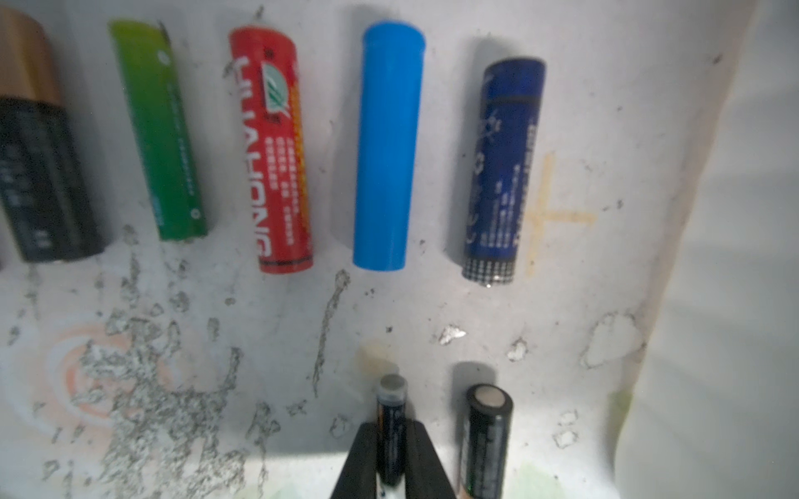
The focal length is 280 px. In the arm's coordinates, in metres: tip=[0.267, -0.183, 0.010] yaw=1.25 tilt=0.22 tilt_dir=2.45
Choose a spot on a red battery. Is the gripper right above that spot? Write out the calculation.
Red battery: pixel (264, 53)
Where the gripper would land: (392, 422)
Error right in the image ≈ -0.026 m
Error up in the image ≈ 0.097 m
Image right, in the arm's axes = (cos(yaw), sin(yaw)) = (cos(1.25), sin(1.25)) = (0.315, 0.949)
Image up, in the arm's axes = (-sin(yaw), cos(yaw)) = (-0.949, 0.315)
Move = error right · image right + error up · image up = -0.026 · (0.315, 0.949) + 0.097 · (-0.949, 0.315) = (-0.100, 0.006) m
New position = tip + move = (0.267, -0.183) + (-0.100, 0.006) = (0.167, -0.177) m
Distance to move = √((-0.100)² + 0.006²) = 0.100 m
Lined up (within 0.02 m)? 0.100 ≥ 0.02, so no
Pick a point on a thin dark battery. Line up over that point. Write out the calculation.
Thin dark battery: pixel (392, 389)
Where the gripper would land: (392, 422)
Error right in the image ≈ -0.001 m
Error up in the image ≈ 0.018 m
Image right, in the arm's axes = (cos(yaw), sin(yaw)) = (cos(1.25), sin(1.25)) = (0.315, 0.949)
Image up, in the arm's axes = (-sin(yaw), cos(yaw)) = (-0.949, 0.315)
Move = error right · image right + error up · image up = -0.001 · (0.315, 0.949) + 0.018 · (-0.949, 0.315) = (-0.017, 0.005) m
New position = tip + move = (0.267, -0.183) + (-0.017, 0.005) = (0.250, -0.178) m
Distance to move = √((-0.017)² + 0.005²) = 0.018 m
Lined up before moving (within 0.02 m)? 0.018 < 0.02, so yes
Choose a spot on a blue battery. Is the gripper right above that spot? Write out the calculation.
Blue battery: pixel (512, 90)
Where the gripper would land: (392, 422)
Error right in the image ≈ 0.024 m
Error up in the image ≈ 0.091 m
Image right, in the arm's axes = (cos(yaw), sin(yaw)) = (cos(1.25), sin(1.25)) = (0.315, 0.949)
Image up, in the arm's axes = (-sin(yaw), cos(yaw)) = (-0.949, 0.315)
Move = error right · image right + error up · image up = 0.024 · (0.315, 0.949) + 0.091 · (-0.949, 0.315) = (-0.079, 0.051) m
New position = tip + move = (0.267, -0.183) + (-0.079, 0.051) = (0.188, -0.132) m
Distance to move = √((-0.079)² + 0.051²) = 0.094 m
Lined up (within 0.02 m)? 0.094 ≥ 0.02, so no
